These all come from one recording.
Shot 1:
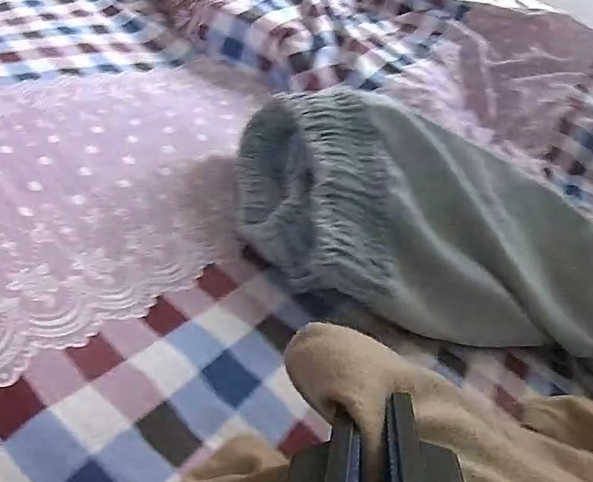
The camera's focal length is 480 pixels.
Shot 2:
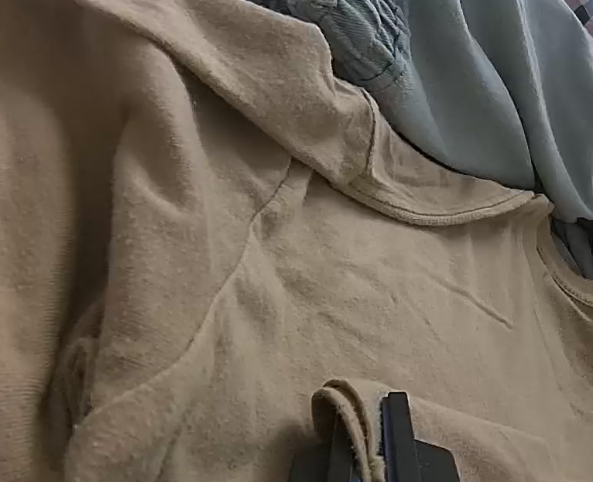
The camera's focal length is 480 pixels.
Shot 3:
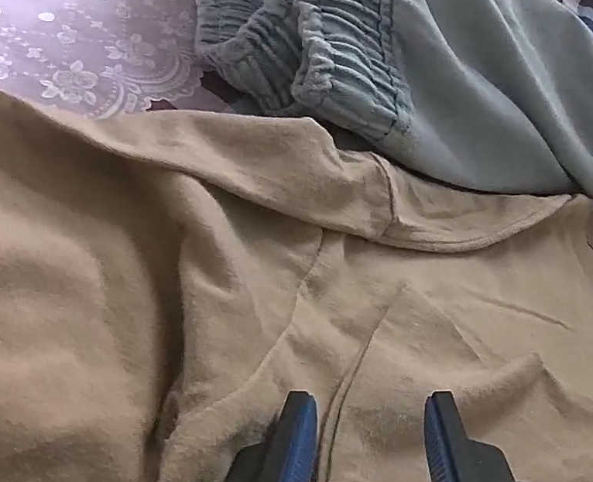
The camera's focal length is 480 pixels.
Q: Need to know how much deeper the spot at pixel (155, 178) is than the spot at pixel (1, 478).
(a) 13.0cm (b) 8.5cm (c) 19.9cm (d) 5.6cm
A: (d) 5.6cm
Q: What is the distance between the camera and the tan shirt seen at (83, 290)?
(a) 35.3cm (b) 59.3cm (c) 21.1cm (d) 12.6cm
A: (d) 12.6cm
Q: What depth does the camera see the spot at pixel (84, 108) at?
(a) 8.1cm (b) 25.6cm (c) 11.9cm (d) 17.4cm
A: (d) 17.4cm
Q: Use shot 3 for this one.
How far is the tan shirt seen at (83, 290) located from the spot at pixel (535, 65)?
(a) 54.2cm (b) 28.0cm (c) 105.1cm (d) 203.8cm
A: (b) 28.0cm
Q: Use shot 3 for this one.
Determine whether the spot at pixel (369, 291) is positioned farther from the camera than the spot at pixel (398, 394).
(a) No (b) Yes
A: (b) Yes
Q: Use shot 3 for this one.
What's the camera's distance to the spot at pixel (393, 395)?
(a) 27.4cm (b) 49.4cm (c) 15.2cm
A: (c) 15.2cm
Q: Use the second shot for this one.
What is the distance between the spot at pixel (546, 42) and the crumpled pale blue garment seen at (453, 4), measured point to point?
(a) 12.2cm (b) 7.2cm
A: (a) 12.2cm
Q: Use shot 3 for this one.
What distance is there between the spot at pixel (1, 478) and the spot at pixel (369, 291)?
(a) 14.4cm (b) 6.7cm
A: (a) 14.4cm
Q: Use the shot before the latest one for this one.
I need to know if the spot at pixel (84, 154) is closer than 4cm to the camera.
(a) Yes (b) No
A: (b) No
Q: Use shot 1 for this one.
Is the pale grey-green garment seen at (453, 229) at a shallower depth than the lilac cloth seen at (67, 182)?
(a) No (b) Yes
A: (a) No
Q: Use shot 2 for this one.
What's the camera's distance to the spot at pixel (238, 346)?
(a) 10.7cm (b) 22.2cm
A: (a) 10.7cm
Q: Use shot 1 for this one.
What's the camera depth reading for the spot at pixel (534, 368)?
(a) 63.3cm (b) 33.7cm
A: (b) 33.7cm
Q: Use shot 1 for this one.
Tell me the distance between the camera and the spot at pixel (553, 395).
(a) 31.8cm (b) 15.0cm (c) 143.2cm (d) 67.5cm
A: (a) 31.8cm
